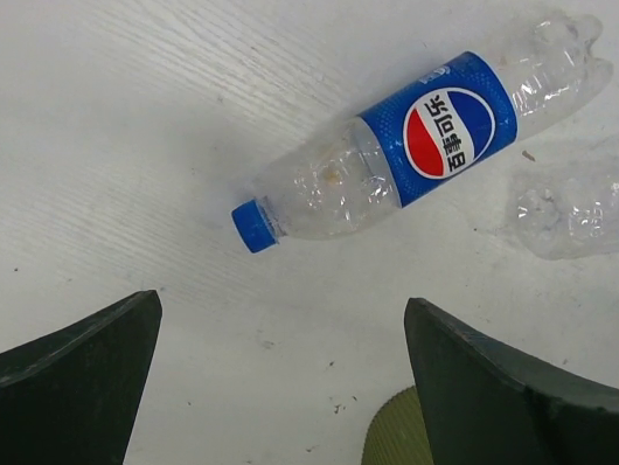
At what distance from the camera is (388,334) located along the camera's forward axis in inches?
13.72

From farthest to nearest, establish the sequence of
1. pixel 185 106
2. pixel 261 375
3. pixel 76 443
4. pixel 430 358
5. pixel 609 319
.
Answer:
pixel 609 319, pixel 261 375, pixel 185 106, pixel 430 358, pixel 76 443

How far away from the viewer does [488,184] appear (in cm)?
33.0

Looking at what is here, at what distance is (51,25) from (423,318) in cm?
25.6

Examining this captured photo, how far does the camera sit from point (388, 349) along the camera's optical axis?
0.35m

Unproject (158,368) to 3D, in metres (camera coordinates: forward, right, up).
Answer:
(0.320, -0.108, -0.097)

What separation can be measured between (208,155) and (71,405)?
215mm

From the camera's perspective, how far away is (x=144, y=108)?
0.899ft

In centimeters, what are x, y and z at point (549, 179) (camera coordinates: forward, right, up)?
(33.4, 17.2, 3.8)

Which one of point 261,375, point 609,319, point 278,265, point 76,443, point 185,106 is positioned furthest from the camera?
point 609,319

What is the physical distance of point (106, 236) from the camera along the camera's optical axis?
0.948ft

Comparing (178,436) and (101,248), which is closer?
(101,248)

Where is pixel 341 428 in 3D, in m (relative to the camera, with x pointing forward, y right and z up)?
(0.364, 0.026, -0.158)

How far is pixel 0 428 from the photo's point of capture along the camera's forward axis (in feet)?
0.23

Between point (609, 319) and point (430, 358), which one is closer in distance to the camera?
point (430, 358)

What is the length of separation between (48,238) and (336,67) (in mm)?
210

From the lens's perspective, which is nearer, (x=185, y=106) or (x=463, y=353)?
(x=463, y=353)

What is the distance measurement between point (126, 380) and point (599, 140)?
0.35 metres

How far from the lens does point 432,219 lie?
1.081 ft

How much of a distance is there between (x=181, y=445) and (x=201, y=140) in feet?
0.75

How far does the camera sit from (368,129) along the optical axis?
25.6cm

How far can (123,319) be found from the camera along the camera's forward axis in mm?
119

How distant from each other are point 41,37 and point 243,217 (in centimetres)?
15.0
